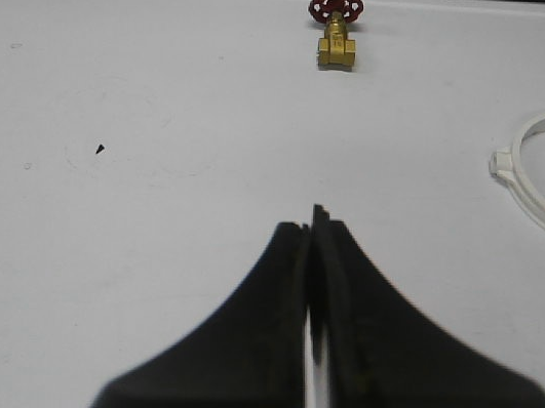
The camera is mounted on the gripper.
The breadth of the brass valve seen at (336,49) is about 28 millimeters.
The camera depth at the brass valve seen at (336,49) is 458 millimeters.
